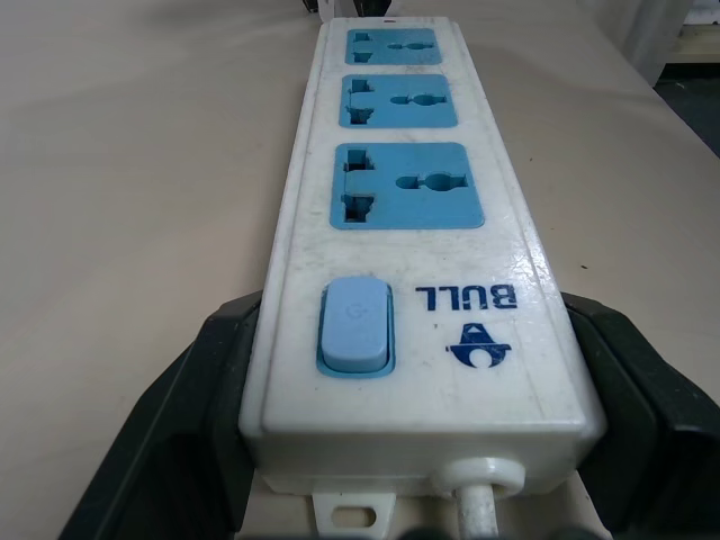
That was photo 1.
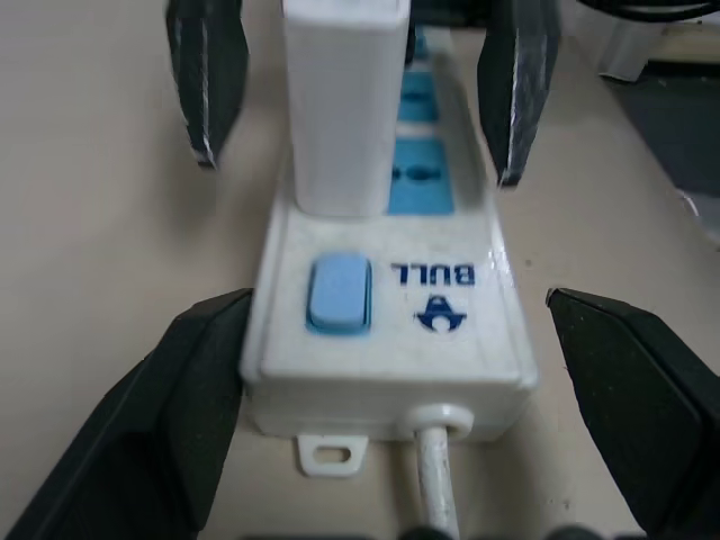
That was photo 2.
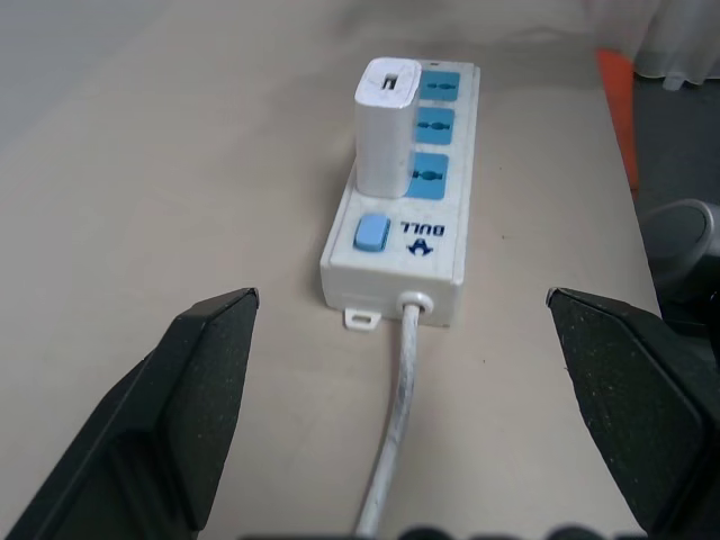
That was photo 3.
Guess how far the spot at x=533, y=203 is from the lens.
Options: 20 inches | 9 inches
9 inches
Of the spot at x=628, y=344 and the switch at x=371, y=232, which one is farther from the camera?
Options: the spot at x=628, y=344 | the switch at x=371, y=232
the switch at x=371, y=232
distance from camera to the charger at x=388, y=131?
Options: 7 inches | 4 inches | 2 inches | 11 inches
7 inches
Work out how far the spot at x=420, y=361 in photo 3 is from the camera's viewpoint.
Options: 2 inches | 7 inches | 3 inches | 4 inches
7 inches
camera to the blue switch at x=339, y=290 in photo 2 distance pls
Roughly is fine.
3 inches
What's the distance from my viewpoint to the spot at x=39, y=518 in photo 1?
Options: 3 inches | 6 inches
3 inches
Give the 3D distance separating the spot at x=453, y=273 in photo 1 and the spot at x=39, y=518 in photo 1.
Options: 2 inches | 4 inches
4 inches
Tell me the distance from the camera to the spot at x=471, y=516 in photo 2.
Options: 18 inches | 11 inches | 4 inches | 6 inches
4 inches
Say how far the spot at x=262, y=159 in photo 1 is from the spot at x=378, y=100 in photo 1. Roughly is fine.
2 inches
